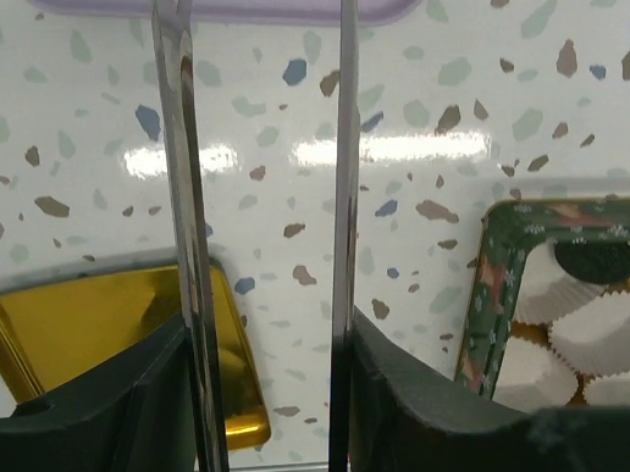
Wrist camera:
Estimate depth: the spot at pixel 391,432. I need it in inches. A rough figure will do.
3
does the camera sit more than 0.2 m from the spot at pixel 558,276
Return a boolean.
True
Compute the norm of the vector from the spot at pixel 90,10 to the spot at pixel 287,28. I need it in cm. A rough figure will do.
10
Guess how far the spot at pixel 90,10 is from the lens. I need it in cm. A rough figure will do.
23
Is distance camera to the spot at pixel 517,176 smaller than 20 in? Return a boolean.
True
